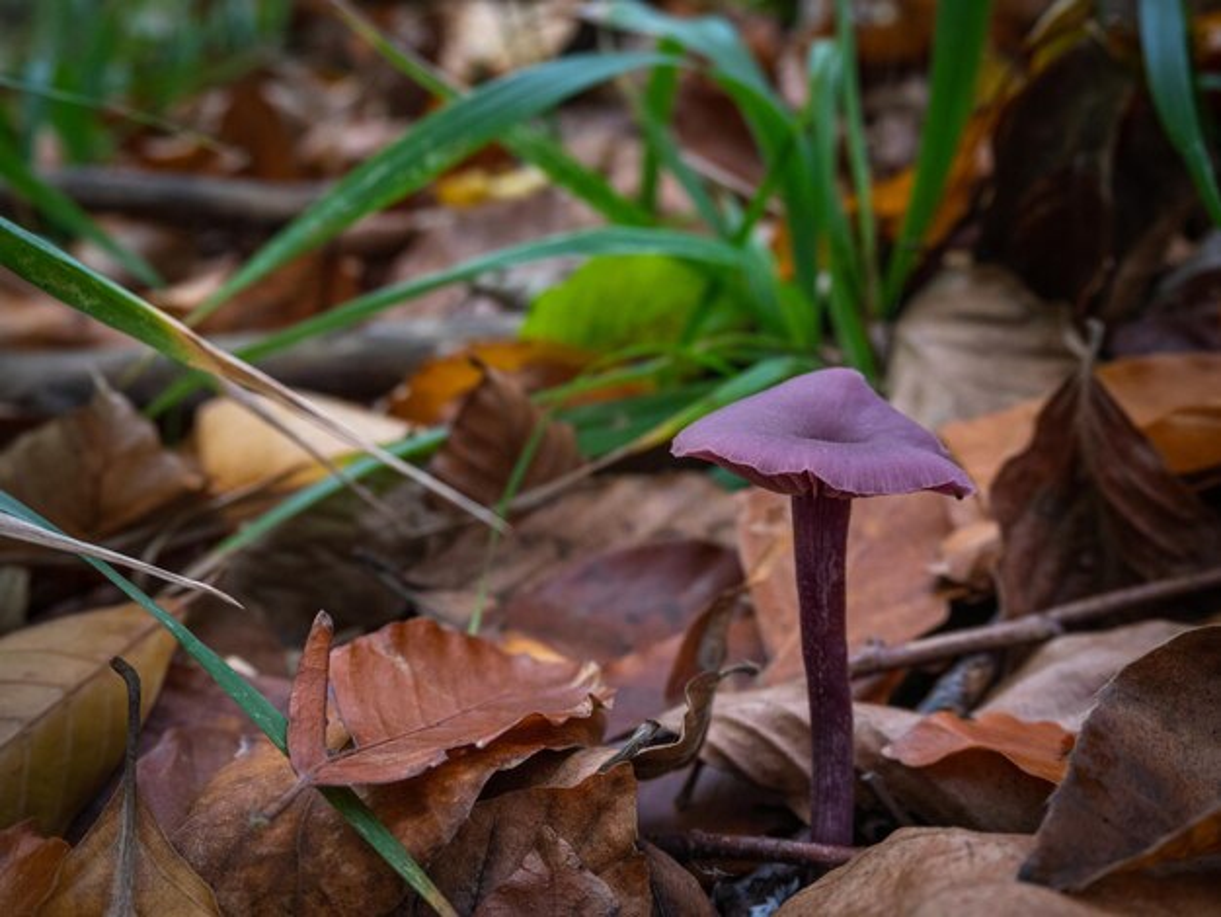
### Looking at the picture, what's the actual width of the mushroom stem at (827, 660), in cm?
Approximately 0.6 cm

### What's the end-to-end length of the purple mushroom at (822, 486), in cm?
Approximately 6.5 cm

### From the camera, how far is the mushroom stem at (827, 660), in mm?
Approximately 277 mm

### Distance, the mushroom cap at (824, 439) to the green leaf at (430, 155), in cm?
Approximately 14.8 cm

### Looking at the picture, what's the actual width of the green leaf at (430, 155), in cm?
Approximately 1.0 cm

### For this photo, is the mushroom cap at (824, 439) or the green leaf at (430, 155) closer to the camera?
The mushroom cap

